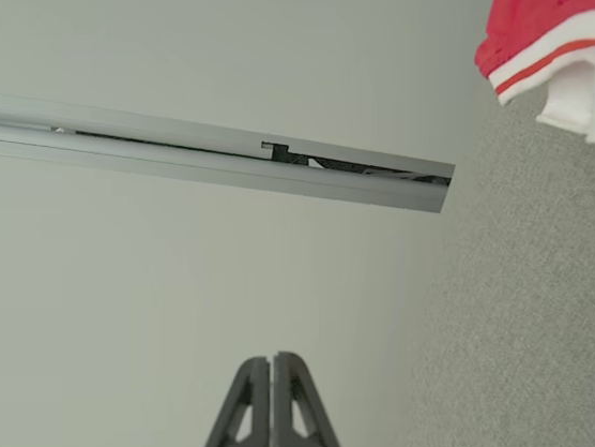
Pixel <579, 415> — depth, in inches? Around 8.1 inches.
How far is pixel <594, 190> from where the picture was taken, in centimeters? Depth: 22.5 centimeters.
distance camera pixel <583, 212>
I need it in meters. The camera is 0.229 meters from pixel <583, 212>.
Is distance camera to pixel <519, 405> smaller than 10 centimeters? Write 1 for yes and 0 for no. 0
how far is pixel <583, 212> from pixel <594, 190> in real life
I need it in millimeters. About 10 millimeters apart.
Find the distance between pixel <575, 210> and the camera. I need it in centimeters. Roughly 23.3 centimeters.
